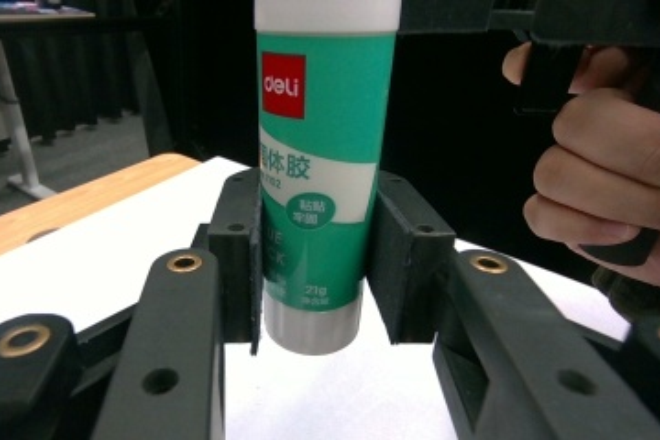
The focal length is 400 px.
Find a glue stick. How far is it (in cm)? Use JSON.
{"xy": [325, 39], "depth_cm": 7.4}
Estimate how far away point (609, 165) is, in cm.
14.4
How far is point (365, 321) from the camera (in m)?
0.320
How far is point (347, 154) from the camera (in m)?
0.084
